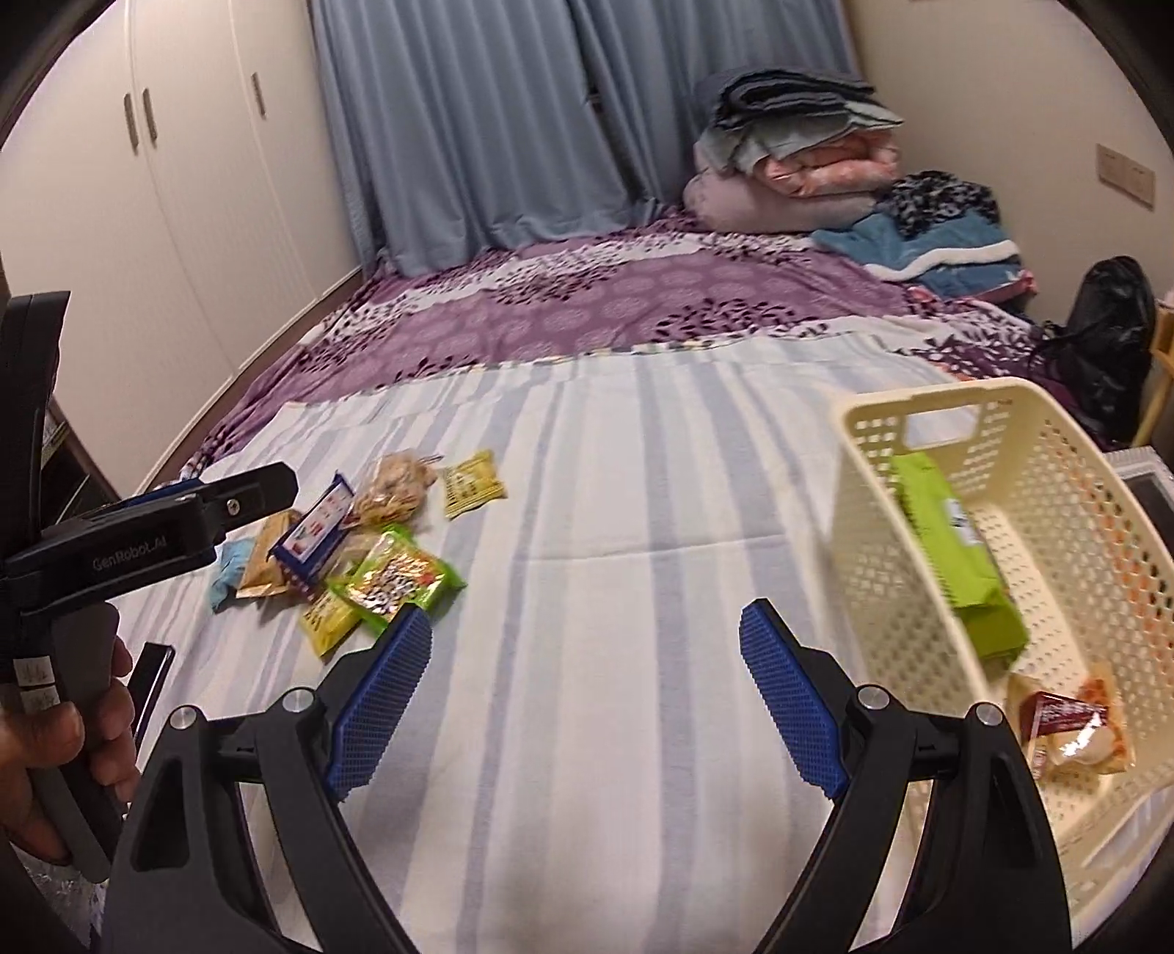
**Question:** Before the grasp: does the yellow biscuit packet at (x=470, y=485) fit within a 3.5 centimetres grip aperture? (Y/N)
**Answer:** N

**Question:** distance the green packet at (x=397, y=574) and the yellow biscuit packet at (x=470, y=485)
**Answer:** 11.1 centimetres

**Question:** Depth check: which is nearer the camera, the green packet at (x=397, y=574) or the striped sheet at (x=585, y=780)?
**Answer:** the striped sheet

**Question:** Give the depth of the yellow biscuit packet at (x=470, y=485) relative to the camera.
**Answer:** 37.4 centimetres

